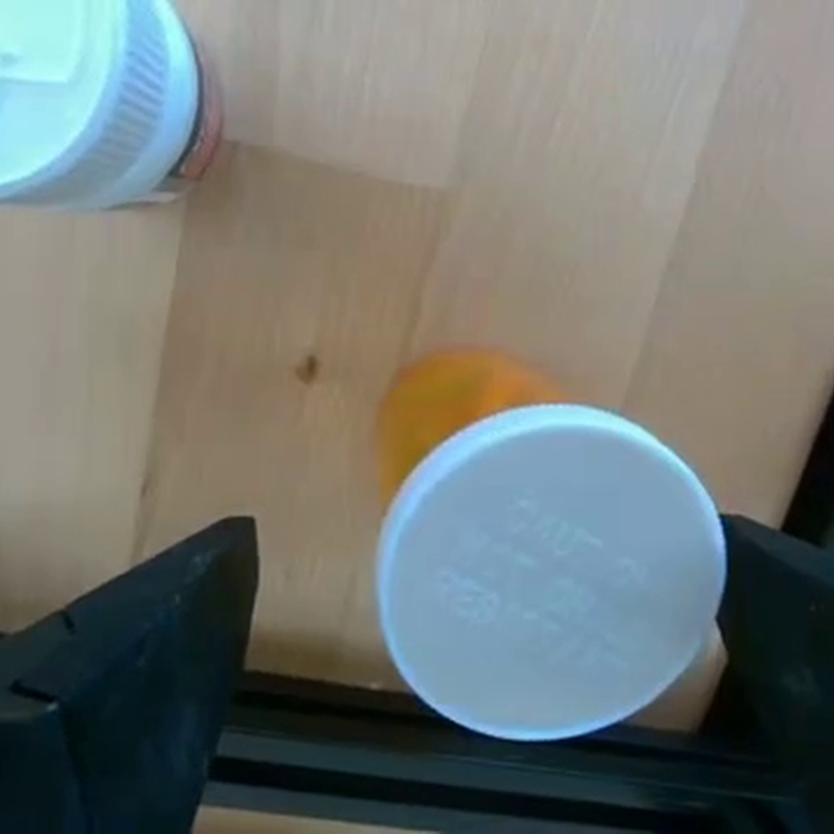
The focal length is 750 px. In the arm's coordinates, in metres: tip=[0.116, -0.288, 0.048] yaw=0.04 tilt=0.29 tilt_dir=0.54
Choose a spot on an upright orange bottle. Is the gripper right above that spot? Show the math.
Upright orange bottle: at (550, 596)
Going straight down, the gripper lands at: (473, 554)
Error right in the image ≈ 0.003 m
Error up in the image ≈ 0.002 m
Image right, in the arm's axes = (cos(yaw), sin(yaw)) = (cos(0.04), sin(0.04)) = (0.999, 0.040)
Image up, in the arm's axes = (-sin(yaw), cos(yaw)) = (-0.040, 0.999)
Move = error right × image right + error up × image up = 0.003 × (0.999, 0.040) + 0.002 × (-0.040, 0.999) = (0.003, 0.002) m
Target = tip + move = (0.116, -0.288) + (0.003, 0.002) = (0.119, -0.286) m
Length of the move = √(0.003² + 0.002²) = 0.004 m
Lined up (within 0.02 m)? 0.004 < 0.02, so yes
